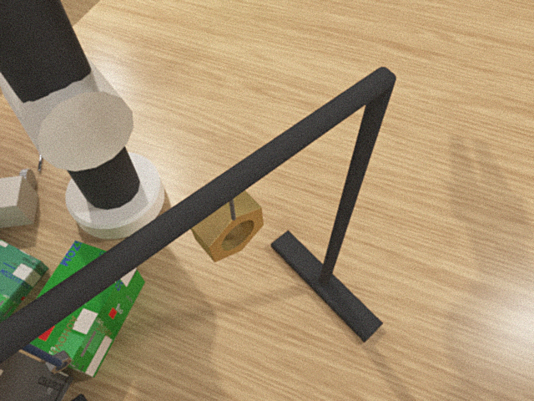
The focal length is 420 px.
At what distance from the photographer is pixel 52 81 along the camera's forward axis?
364 mm

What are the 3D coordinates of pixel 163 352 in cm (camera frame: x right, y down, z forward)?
(-11.5, 17.1, 47.4)

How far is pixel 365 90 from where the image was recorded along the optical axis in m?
0.231

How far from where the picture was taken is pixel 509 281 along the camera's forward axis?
1.704 feet

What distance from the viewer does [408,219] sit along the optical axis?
566 mm

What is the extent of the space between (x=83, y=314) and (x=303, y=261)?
252 millimetres

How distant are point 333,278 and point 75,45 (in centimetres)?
36.4

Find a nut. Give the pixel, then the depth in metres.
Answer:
[63, 359], 0.207 metres

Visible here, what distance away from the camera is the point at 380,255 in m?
0.538

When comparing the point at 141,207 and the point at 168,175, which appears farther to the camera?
the point at 168,175

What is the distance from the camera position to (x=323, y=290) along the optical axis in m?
0.501

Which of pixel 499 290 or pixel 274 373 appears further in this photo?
pixel 499 290

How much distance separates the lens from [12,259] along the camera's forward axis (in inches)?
20.06

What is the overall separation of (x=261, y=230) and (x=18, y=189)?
0.313 meters

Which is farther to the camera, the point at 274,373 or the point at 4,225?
the point at 4,225

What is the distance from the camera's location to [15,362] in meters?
0.357

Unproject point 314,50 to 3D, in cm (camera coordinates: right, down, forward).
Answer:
(8.5, -26.6, 75.2)

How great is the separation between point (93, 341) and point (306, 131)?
345 mm
